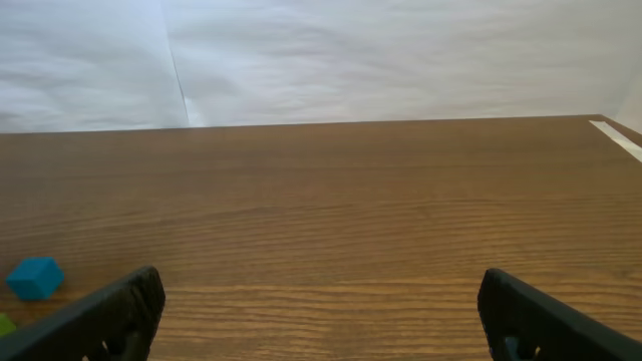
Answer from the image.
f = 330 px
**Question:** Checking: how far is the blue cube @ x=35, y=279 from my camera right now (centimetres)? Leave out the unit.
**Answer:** 29.8

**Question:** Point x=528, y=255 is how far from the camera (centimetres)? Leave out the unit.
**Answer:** 33.8

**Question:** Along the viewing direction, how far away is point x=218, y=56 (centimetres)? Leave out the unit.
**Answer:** 57.5

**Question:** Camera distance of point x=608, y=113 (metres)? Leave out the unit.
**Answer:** 0.653

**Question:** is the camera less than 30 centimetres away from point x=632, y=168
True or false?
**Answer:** false

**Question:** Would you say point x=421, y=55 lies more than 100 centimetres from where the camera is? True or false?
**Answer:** false

